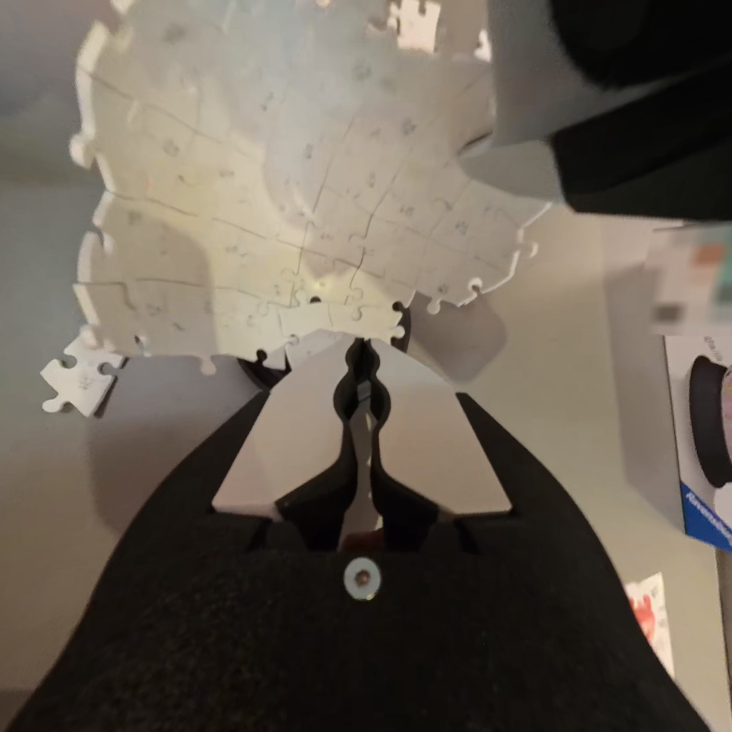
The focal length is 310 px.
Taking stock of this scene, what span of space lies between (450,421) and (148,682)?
2.87 inches

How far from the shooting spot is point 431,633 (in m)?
0.043

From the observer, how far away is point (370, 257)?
146mm

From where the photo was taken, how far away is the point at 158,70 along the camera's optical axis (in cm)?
6.7

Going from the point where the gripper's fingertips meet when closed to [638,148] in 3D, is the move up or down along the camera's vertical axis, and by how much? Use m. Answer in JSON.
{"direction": "up", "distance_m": 0.023}

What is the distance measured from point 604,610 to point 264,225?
0.144 meters

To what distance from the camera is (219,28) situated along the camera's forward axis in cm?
6.8

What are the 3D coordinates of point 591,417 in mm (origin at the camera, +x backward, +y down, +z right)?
(-195, 33, 143)

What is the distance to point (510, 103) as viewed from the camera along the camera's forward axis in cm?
6.7

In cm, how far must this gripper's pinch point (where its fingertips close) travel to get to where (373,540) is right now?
10.0

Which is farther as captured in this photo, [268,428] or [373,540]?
[373,540]

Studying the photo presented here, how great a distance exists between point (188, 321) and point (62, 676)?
87mm

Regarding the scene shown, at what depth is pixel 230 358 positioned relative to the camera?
0.145 meters

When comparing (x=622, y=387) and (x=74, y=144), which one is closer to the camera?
(x=74, y=144)

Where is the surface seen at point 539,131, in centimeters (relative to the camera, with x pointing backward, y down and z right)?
(-6.2, -4.8, 3.5)

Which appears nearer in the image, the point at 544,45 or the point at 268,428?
the point at 544,45

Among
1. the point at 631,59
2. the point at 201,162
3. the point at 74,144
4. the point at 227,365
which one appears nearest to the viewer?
the point at 631,59

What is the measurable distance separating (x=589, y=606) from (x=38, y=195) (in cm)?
22.1

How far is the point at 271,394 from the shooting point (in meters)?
0.093

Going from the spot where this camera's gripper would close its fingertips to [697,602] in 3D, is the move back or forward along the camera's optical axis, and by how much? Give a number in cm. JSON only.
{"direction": "forward", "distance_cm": 6.5}

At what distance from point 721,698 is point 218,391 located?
15.03 inches

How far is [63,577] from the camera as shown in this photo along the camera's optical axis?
0.124m

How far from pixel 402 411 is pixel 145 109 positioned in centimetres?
9.6

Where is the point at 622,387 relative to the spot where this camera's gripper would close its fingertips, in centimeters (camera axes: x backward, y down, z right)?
(-5.9, 2.5, 16.9)

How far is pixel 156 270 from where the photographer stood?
0.091 m

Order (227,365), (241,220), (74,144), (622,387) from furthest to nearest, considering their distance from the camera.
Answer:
1. (622,387)
2. (227,365)
3. (241,220)
4. (74,144)

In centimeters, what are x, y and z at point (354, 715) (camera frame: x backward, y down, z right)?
(-3.7, 4.2, -0.1)
